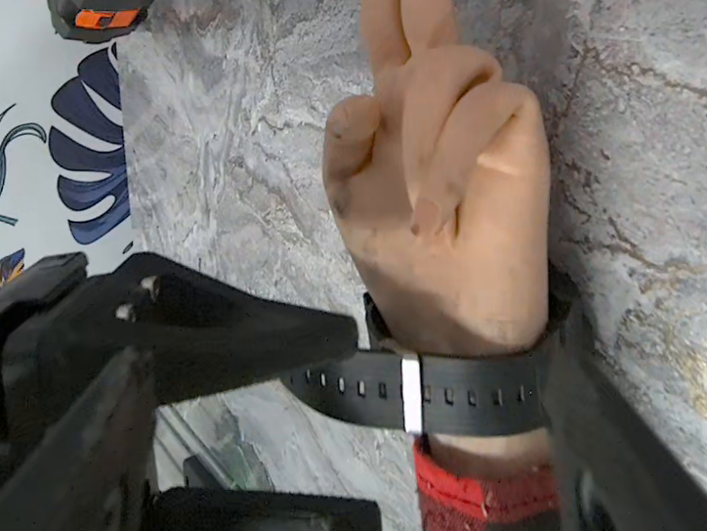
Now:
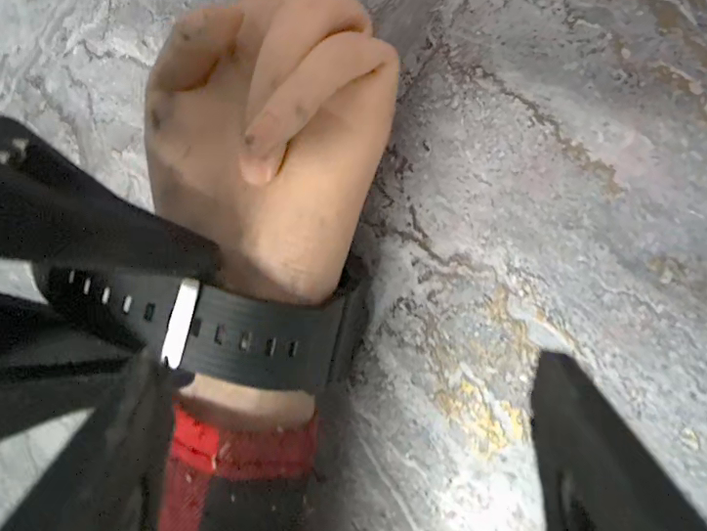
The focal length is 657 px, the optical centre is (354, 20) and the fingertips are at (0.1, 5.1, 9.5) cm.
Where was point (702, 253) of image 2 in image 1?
out of view
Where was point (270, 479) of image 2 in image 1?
[540, 514]
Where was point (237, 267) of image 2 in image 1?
[447, 331]
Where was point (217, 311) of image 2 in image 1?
[439, 376]
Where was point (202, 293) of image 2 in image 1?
[422, 363]
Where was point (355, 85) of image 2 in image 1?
[501, 134]
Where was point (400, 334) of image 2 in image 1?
[639, 346]
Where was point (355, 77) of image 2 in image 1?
[497, 129]
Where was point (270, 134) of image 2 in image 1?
[431, 216]
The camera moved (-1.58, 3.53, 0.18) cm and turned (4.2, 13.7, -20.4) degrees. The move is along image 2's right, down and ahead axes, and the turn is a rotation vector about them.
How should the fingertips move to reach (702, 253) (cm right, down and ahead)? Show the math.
In image 1: out of view, so can't triangulate
Estimated depth ≈ 16.4 cm
Right of the camera ≈ 8.7 cm
Down from the camera ≈ 5.4 cm
Offset = (right, down, depth) − fingertips = (8.7, 5.4, 16.4) − (0.1, 5.1, 9.5) = (8.6, 0.3, 6.9) cm
Between the fingers? no
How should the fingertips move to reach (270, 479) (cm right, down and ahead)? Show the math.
In image 1: (540, 514)
Lens distortion: small
Corrected for the turn = (540, 514) rotated by (-4.2, -13.7, 20.4) degrees = (187, 598)
Shift in y = 598 − 479 = 119 px
Pixels from centre = 598 − 20 = 578 px
Depth = (focal length × move down − pixels from centre × move ahead) / shift = (657 × 3.53 − 578 × 0.18) / 119 = (2319.21 − 104.04) / 119 = 2215.17 / 119 = 18.6 cm
Right of the camera ≈ -2.4 cm
Down from the camera ≈ 12.1 cm
Offset = (right, down, depth) − fingertips = (-2.4, 12.1, 18.6) − (0.1, 5.1, 9.5) = (-2.5, 7.0, 9.1) cm
Between the fingers? no
